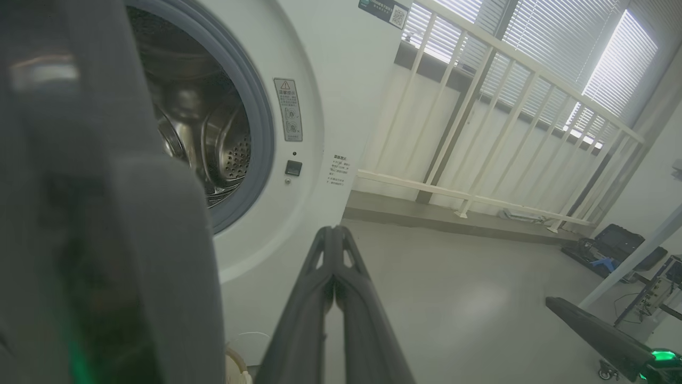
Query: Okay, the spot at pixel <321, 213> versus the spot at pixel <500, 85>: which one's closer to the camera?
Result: The spot at pixel <321, 213>
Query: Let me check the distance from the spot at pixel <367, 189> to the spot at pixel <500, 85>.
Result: 0.94 meters
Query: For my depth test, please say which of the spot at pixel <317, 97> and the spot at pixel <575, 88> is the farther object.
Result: The spot at pixel <575, 88>
